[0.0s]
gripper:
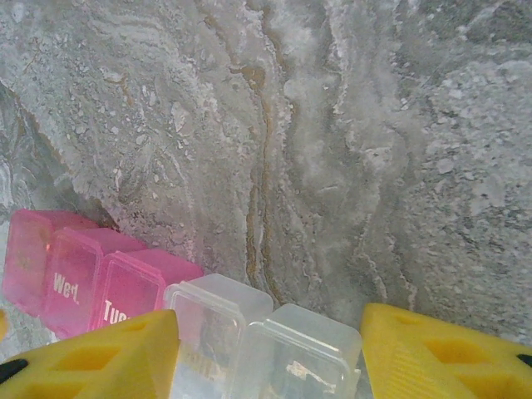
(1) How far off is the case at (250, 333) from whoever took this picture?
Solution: 8.5 cm
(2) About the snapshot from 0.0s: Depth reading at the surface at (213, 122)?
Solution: 11.7 cm
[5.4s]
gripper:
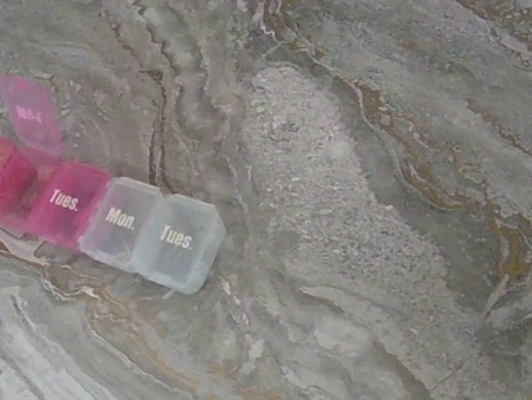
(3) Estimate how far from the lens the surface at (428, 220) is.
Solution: 25.1 cm
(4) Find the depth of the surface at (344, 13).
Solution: 30.8 cm
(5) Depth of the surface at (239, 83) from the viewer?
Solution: 29.6 cm
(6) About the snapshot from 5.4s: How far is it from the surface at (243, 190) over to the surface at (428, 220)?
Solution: 8.9 cm
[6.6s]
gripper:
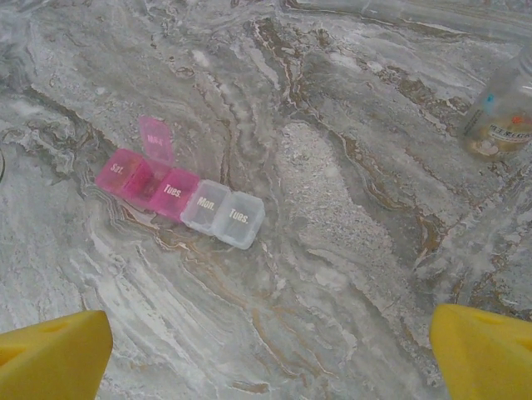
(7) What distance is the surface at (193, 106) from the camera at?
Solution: 32.8 cm
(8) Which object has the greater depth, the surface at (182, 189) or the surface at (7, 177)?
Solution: The surface at (7, 177)
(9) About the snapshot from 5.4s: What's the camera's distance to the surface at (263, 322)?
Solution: 23.9 cm
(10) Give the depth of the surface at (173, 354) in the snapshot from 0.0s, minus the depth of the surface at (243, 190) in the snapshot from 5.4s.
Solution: -18.0 cm
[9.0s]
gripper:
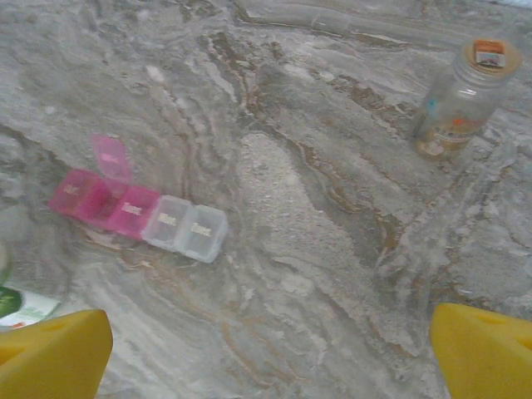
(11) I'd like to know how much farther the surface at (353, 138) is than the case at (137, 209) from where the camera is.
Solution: 5.5 cm
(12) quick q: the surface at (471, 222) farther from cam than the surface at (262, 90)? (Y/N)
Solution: N
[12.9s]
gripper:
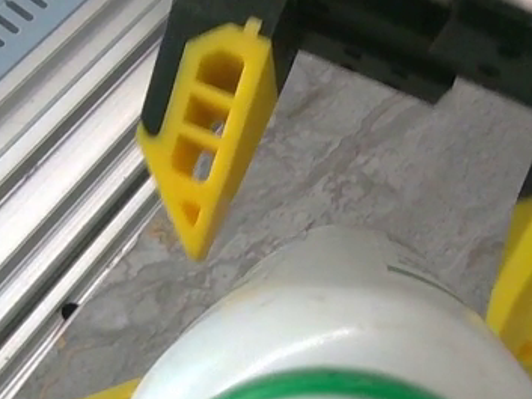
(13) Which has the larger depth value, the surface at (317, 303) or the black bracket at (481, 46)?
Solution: The black bracket at (481, 46)
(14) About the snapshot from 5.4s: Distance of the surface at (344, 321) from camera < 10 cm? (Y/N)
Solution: N
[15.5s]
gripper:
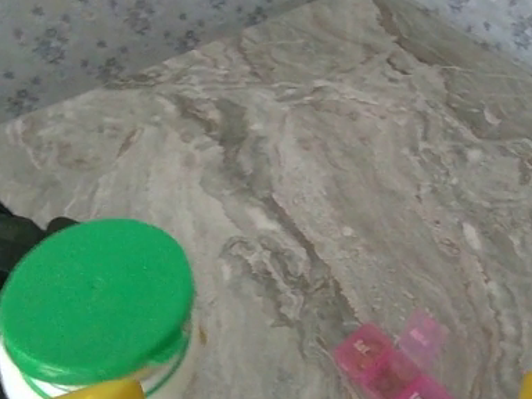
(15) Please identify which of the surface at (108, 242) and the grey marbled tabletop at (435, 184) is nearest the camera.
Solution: The surface at (108, 242)
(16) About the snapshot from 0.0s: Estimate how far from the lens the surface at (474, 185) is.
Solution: 8.3 cm
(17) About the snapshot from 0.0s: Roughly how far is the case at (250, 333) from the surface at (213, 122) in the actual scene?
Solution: 7.2 cm
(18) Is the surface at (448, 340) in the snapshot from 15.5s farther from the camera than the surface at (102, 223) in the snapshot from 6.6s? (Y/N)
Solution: Y
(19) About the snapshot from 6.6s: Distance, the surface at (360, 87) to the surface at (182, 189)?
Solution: 20.1 cm
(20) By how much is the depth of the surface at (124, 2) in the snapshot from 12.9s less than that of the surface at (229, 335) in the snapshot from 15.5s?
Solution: 7.9 cm
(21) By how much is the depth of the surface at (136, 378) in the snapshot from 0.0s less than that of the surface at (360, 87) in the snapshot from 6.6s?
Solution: 25.7 cm
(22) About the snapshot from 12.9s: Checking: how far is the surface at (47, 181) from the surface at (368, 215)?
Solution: 17.5 cm
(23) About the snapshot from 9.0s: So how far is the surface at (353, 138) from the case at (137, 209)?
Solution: 20.2 cm
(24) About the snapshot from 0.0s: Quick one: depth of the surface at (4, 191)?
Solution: 17.6 cm
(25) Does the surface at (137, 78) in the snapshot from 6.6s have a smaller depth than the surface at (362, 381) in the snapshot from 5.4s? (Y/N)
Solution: N
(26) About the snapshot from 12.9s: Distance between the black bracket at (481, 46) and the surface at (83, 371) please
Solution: 24.6 cm
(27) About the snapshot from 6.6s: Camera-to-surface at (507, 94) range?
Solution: 22.5 cm
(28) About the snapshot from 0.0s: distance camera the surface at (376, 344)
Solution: 8.4 cm
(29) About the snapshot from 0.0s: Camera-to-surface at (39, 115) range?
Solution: 16.2 cm
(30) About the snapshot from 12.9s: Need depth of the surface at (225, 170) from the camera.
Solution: 15.0 cm
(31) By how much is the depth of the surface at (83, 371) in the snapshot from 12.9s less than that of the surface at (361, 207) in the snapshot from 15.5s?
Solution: 21.5 cm
